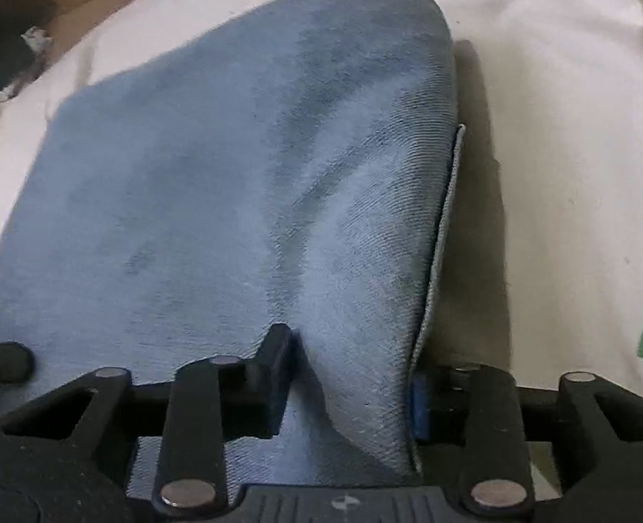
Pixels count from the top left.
The surface at <184, 430> has a depth from the camera of 2.9 inches.
The surface at <612, 38> has a depth from the camera of 6.7 inches.
The surface at <229, 517> has a depth from the camera of 2.2 inches.
The surface at <601, 233> has a depth from the camera of 6.2 inches.
The surface at <495, 396> has a depth from the camera of 3.3 inches.
